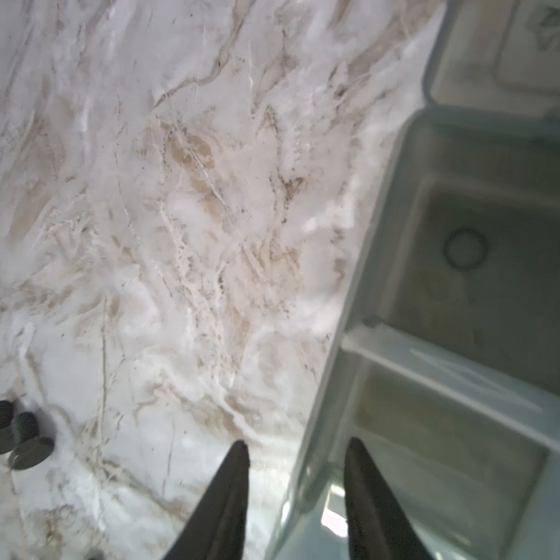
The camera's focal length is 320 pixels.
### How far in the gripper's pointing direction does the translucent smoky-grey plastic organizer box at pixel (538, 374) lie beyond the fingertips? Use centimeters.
2.3

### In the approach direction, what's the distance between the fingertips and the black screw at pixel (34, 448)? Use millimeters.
84

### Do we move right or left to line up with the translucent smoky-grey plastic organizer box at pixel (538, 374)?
right

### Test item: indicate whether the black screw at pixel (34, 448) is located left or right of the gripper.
left

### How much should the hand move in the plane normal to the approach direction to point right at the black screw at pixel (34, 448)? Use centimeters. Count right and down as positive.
-17.9, 10.8

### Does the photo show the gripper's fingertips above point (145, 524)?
yes

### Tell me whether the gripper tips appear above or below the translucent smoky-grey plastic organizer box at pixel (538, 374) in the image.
below

